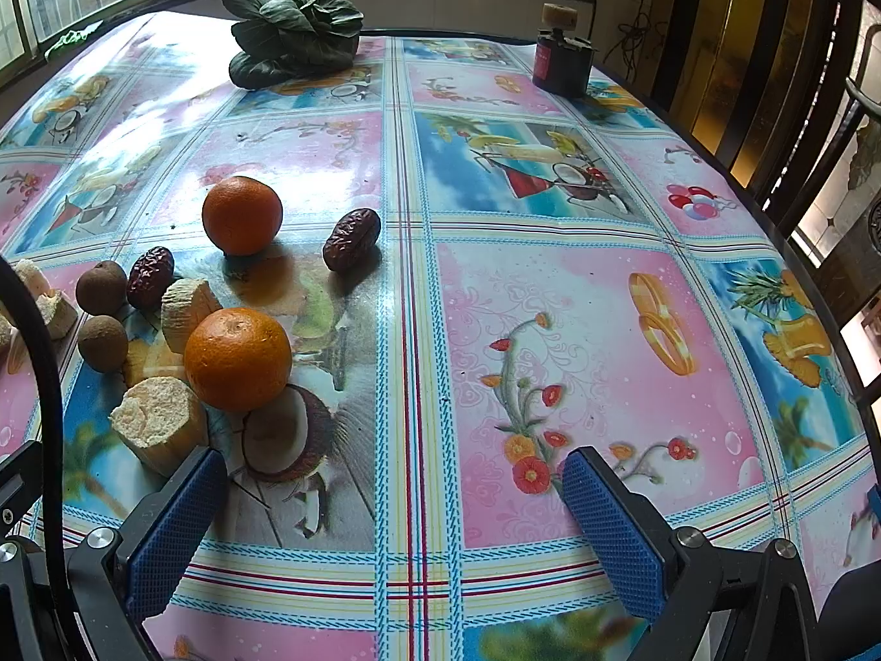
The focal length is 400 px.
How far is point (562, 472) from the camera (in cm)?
11.1
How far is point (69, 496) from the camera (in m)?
0.101
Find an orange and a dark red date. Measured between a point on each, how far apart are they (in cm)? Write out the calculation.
Orange: pixel (236, 355), depth ≈ 10.8 cm
Dark red date: pixel (354, 235), depth ≈ 15.3 cm
Gap in the image plane ≈ 5.4 cm
Depth gap = 15.3 - 10.8 = 4.5 cm
Straight-line distance = √(gap in the image plane² + depth gap²) = √(5.4² + 4.5²) = 7.0 cm
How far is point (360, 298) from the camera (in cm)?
15.2
